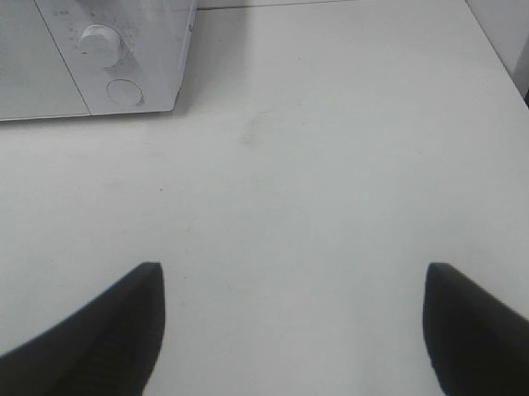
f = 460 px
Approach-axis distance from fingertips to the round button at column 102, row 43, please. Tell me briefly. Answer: 35.0 centimeters from the fingertips.
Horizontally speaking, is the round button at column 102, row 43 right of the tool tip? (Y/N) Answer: N.
